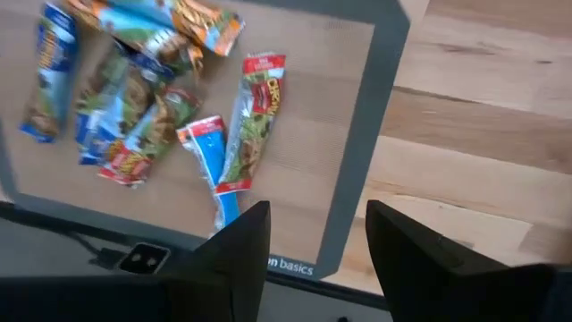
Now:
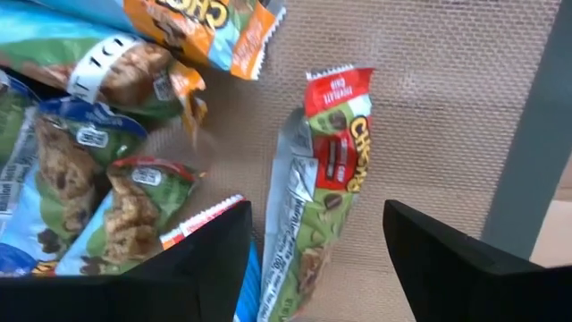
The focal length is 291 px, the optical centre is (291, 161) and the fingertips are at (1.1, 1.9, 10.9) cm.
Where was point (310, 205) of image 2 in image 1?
[248, 119]
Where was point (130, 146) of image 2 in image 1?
[166, 82]
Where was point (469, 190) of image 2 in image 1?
[334, 124]
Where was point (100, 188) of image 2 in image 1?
[150, 101]
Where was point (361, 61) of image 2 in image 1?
[282, 51]
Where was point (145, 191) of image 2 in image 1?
[172, 105]
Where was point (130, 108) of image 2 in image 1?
[169, 63]
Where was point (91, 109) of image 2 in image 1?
[151, 62]
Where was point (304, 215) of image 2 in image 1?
[245, 123]
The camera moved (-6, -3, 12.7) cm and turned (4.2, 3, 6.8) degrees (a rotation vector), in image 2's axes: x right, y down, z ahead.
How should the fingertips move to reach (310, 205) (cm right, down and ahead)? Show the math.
Match in image 1: (248, 119)
Lens distortion: small
With the camera's turn undone = (248, 119) rotated by (-4.2, -3, -6.8) degrees = (229, 147)
Parallax in x = 229 - 310 = -81 px
Pixels from centre = 229 - 291 = -62 px
Depth = (focal length · move right - pixels from centre · move ahead) / parallax = (291 · (-6) - (-62) · 12.7) / (-81) = (-1746 - (-787.4)) / (-81) = -958.6 / (-81) = 11.8 cm
Right of the camera = (x - centre x) · depth / focal length = (310 - 291) · 11.8 / 291 = 0.8 cm
Down from the camera = (y - centre y) · depth / focal length = (205 - 161) · 11.8 / 291 = 1.8 cm
From the fingertips = (right, down, depth) - fingertips = (0.8, 1.8, 11.8) - (1.1, 1.9, 10.9) = (-0.3, -0.1, 0.9) cm
If I closed now, would that point be between the fingertips? maybe
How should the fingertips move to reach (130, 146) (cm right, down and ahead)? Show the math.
Match in image 1: (166, 82)
Lens distortion: small
With the camera's turn undone = (166, 82) rotated by (-4.2, -3, -6.8) degrees = (142, 119)
Parallax in y = 119 - 146 = -27 px
Pixels from centre = 119 - 161 = -42 px
Depth = (focal length · move down - pixels from centre · move ahead) / parallax = (291 · (-3) - (-42) · 12.7) / (-27) = (-873 - (-533.4)) / (-27) = -339.6 / (-27) = 12.6 cm
Right of the camera = (x - centre x) · depth / focal length = (130 - 291) · 12.6 / 291 = -7.0 cm
Down from the camera = (y - centre y) · depth / focal length = (146 - 161) · 12.6 / 291 = -0.6 cm
From the fingertips = (right, down, depth) - fingertips = (-7.0, -0.6, 12.6) - (1.1, 1.9, 10.9) = (-8.1, -2.5, 1.7) cm
If I closed now, would that point be between the fingertips? no
